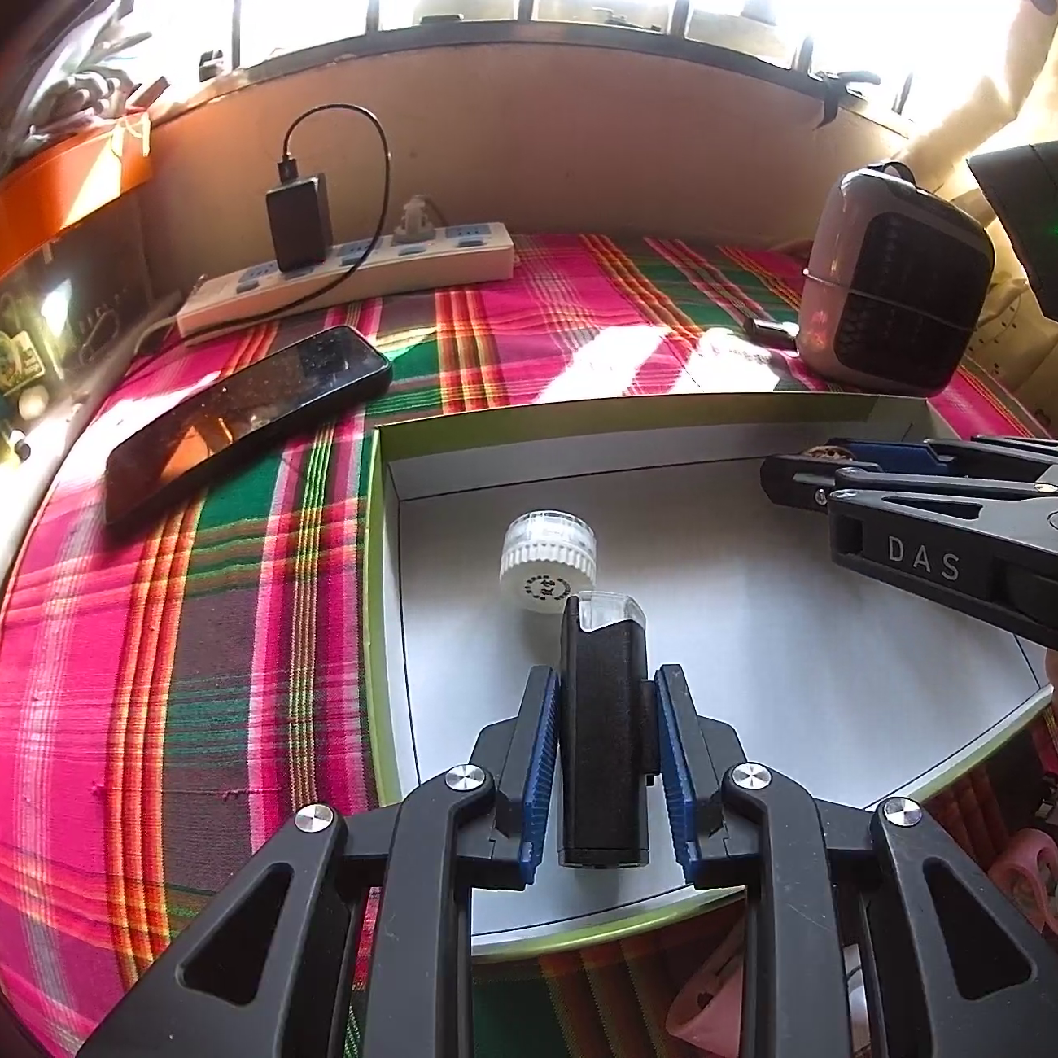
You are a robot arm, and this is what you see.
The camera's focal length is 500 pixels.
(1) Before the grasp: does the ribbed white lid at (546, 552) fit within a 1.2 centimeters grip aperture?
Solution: No.
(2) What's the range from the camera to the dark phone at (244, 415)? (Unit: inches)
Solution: 7.2 inches, roughly.
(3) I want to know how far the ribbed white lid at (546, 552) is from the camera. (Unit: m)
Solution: 0.133 meters or so.
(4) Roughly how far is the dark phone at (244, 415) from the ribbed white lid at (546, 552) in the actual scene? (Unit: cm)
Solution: Somewhere around 17.1 centimeters.
